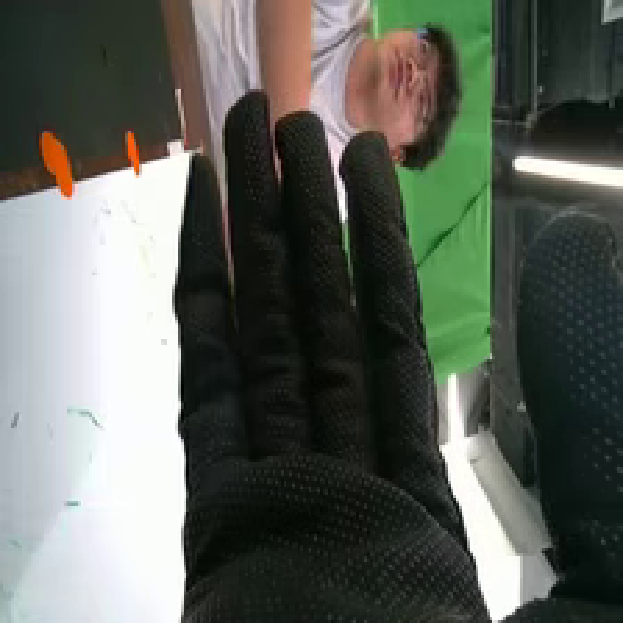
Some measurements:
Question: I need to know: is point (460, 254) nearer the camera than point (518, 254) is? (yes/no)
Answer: yes

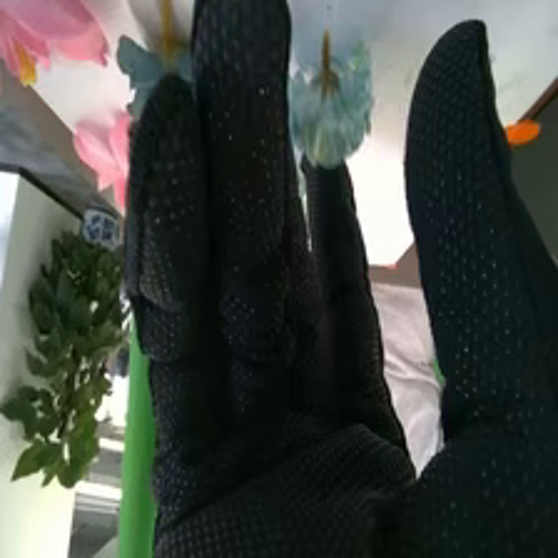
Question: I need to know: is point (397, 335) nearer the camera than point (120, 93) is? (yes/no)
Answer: no

